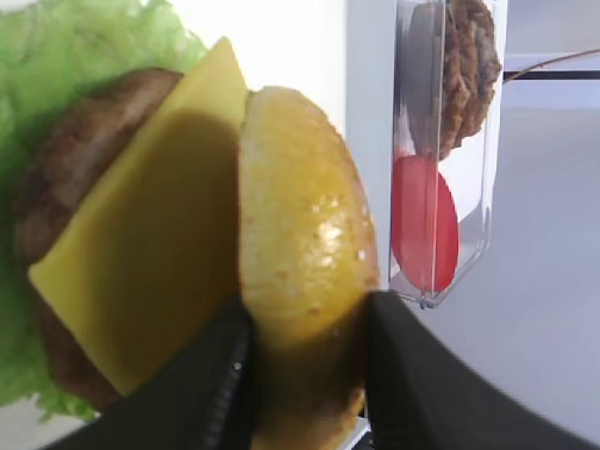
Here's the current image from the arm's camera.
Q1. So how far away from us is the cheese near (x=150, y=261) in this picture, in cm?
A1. 13.9 cm

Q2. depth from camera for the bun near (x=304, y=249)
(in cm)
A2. 10.5 cm

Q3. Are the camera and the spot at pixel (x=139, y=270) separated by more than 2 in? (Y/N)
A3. Y

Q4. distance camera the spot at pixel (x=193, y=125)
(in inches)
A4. 5.8 in

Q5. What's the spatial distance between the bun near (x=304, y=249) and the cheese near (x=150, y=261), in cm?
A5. 4.9 cm

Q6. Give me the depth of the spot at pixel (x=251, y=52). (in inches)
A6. 9.4 in

